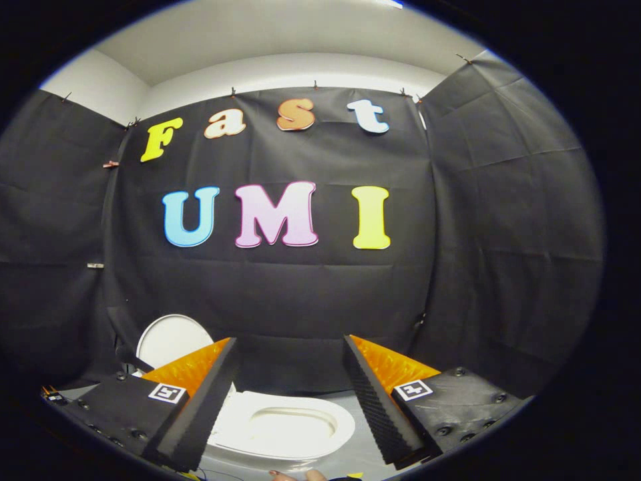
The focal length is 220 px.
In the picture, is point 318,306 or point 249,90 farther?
point 249,90

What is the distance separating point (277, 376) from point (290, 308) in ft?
1.441

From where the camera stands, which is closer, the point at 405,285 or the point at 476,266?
the point at 476,266

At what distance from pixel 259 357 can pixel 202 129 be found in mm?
1443

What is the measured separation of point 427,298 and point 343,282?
405 millimetres

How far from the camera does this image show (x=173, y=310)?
87.4 cm

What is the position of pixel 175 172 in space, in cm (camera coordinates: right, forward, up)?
(-76.2, 94.0, 44.0)

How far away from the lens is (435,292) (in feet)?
2.736

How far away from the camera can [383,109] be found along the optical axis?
1004 millimetres

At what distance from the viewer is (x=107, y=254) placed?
0.861 m

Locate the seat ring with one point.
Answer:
(286, 427)

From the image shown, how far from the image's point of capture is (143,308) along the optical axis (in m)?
0.884

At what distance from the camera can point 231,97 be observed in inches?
40.59

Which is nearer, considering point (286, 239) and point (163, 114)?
point (286, 239)

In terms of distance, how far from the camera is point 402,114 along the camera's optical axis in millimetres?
998

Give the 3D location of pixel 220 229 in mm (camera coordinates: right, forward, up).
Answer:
(-437, 892, 59)

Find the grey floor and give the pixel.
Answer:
(356, 461)

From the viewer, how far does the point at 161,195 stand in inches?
36.19

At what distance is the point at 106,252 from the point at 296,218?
3.994 ft
